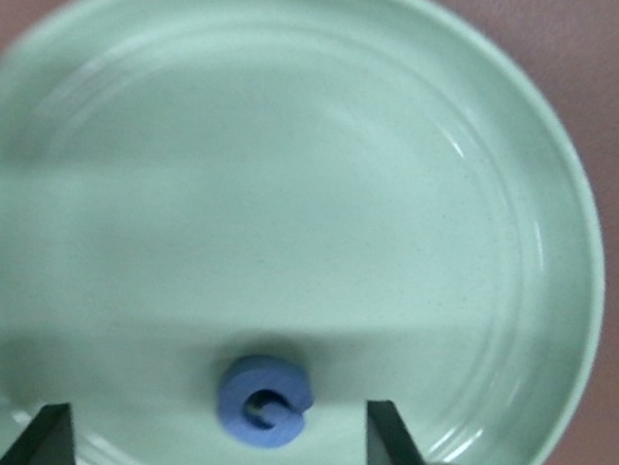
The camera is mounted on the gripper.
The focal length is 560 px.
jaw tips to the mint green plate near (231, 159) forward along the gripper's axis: 14 millimetres
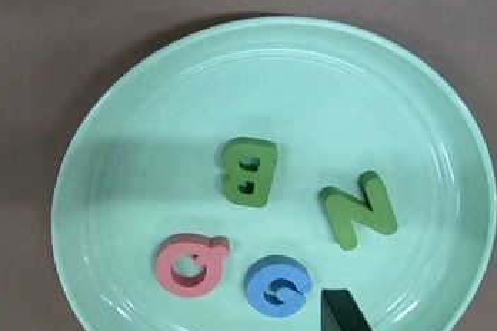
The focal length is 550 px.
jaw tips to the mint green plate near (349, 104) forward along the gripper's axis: 91 millimetres
